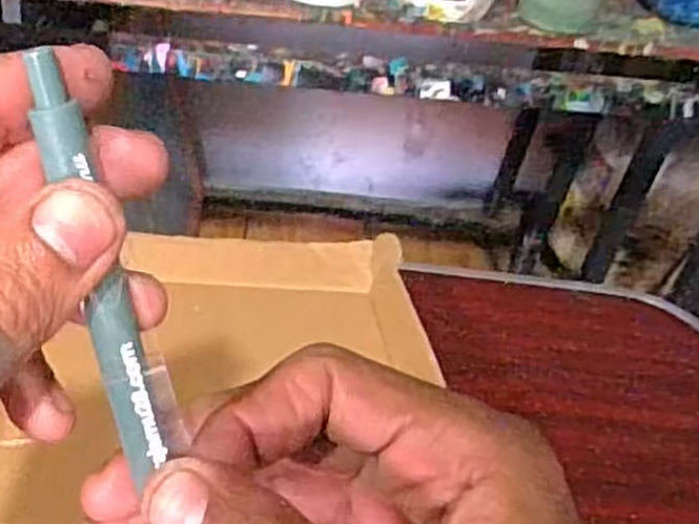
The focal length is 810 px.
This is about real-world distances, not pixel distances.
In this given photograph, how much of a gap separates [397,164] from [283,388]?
1.466m

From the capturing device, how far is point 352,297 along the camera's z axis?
633mm

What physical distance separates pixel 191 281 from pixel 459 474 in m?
0.475

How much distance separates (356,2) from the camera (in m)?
0.864

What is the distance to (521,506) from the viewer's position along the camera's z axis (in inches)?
6.74

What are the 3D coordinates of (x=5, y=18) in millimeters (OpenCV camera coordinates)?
(-334, -238, 744)

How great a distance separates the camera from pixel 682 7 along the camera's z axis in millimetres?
887

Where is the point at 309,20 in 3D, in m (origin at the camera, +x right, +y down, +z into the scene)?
(-0.045, -0.251, 0.840)

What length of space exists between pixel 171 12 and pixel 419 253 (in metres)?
0.840

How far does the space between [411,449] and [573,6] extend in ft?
2.483

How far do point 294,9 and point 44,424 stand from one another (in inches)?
29.06

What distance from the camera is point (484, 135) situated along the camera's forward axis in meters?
1.601

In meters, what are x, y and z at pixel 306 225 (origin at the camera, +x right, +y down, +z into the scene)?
(-0.093, -0.075, 1.631)

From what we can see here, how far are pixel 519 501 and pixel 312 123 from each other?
1.432m

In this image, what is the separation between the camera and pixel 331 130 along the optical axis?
1576 millimetres

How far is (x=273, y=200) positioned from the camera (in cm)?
165.0

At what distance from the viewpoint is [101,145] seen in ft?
0.519

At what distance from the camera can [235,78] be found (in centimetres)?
78.8
